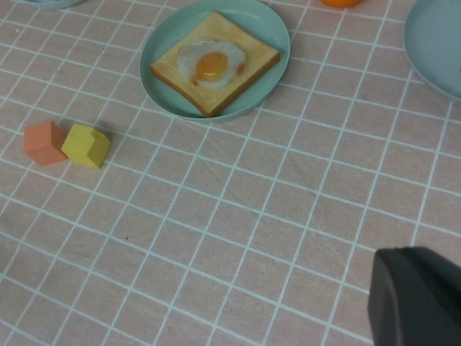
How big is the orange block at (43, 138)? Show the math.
Real span ≈ 4.9 cm
Edge pixels: (40, 123), (50, 164)
Span in pixels = sqrt((50 - 40)^2 + (164 - 123)^2) = 42 px
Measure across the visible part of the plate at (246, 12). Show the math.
Real span ≈ 18.8 cm
Edge pixels: (144, 88), (287, 31)
Span in pixels = sqrt((287 - 144)^2 + (88 - 31)^2) = 154 px
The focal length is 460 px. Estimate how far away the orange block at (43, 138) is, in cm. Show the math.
Depth = focal length * real span / span in pixels = 460 * 4.9 / 42 = 53.7 cm
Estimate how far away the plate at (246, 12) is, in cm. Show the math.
Depth = focal length * real span / span in pixels = 460 * 18.8 / 154 = 56.2 cm
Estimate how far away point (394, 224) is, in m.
0.444
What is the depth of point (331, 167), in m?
0.483
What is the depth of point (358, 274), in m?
0.430
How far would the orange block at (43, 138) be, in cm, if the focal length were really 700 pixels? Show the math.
Depth = focal length * real span / span in pixels = 700 * 4.9 / 42 = 81.7 cm
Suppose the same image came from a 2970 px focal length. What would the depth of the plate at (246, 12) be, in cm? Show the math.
Depth = focal length * real span / span in pixels = 2970 * 18.8 / 154 = 362.6 cm
